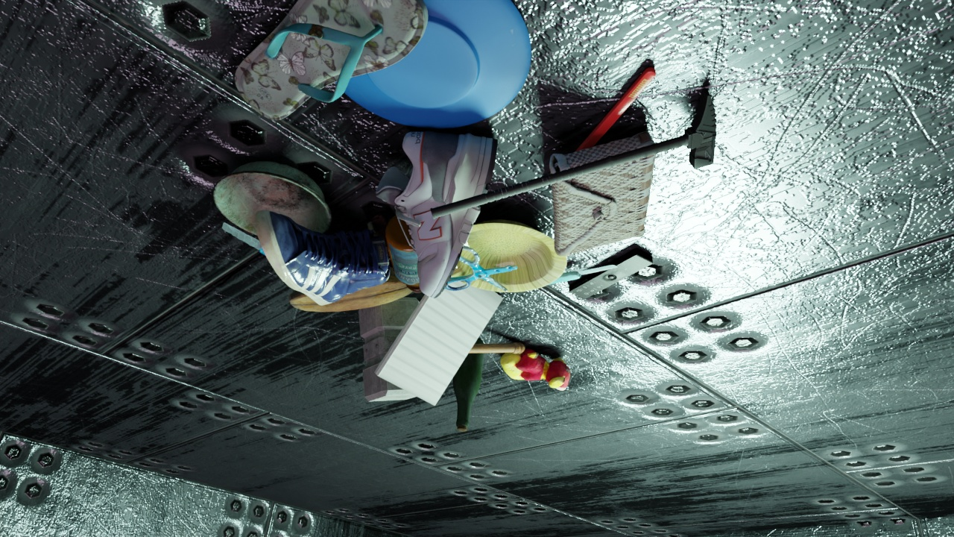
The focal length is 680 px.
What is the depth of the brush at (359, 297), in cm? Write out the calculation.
Opposite edges: (294, 307), (407, 285)
True size across the line of sight ≈ 18.0 cm
Apparent size = √((407 − 294)² + (307 − 285)²) = 115 px
Depth = focal length × true size / apparent size = 680 × 18.0 / 115 = 106.4 cm
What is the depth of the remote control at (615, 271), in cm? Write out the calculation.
Opposite edges: (570, 292), (648, 250)
True size across the line of sight ≈ 13.6 cm
Apparent size = √((648 − 570)² + (292 − 250)²) = 89 px
Depth = focal length × true size / apparent size = 680 × 13.6 / 89 = 103.9 cm
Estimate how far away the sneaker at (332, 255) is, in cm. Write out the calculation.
Opposite edges: (263, 250), (390, 274)
True size across the line of sight ≈ 17.3 cm
Apparent size = √((390 − 263)² + (274 − 250)²) = 129 px
Depth = focal length × true size / apparent size = 680 × 17.3 / 129 = 91.2 cm
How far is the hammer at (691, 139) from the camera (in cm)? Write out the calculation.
Opposite edges: (431, 216), (710, 94)
True size across the line of sight ≈ 33.3 cm
Apparent size = √((710 − 431)² + (216 − 94)²) = 305 px
Depth = focal length × true size / apparent size = 680 × 33.3 / 305 = 74.2 cm
